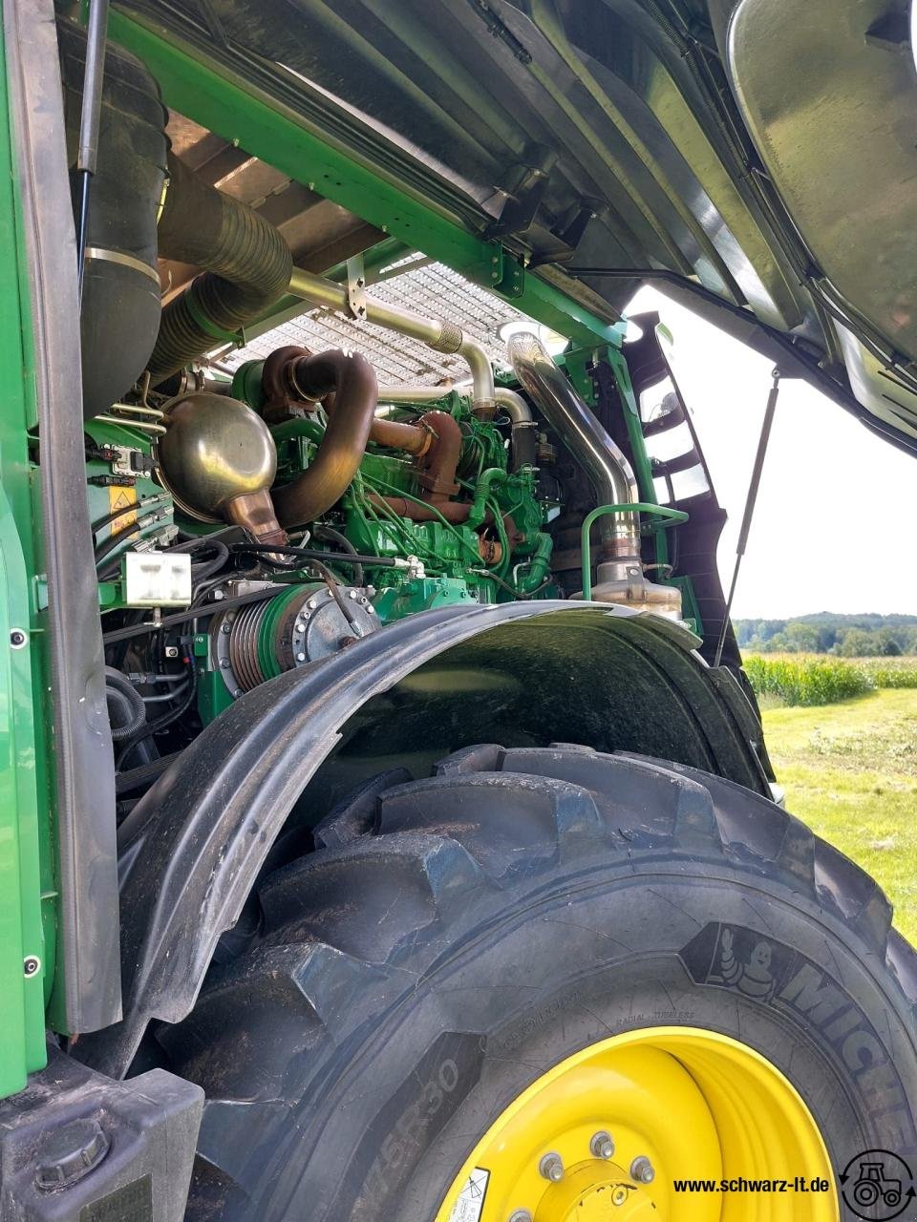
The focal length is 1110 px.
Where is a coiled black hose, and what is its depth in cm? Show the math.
Location: (225, 261)
Edge pixels: (199, 356), (223, 195)
Size in pixels = √((223 - 199)² + (356 - 195)²) = 163 px
Physical size ≈ 36.5 cm
Depth = focal length × physical size / size in pixels = 1110 × 36.5 / 163 = 248.6 cm
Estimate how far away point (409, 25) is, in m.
2.170
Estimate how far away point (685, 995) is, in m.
1.675
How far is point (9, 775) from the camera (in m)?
1.291
